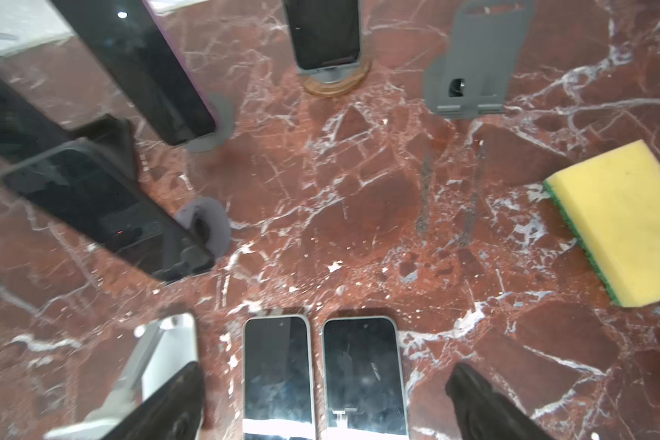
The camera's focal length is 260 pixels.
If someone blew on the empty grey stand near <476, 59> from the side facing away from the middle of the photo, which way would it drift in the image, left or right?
left
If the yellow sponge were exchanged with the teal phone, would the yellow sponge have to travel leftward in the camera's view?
yes
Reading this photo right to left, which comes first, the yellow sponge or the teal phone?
the yellow sponge
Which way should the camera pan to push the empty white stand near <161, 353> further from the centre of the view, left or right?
right
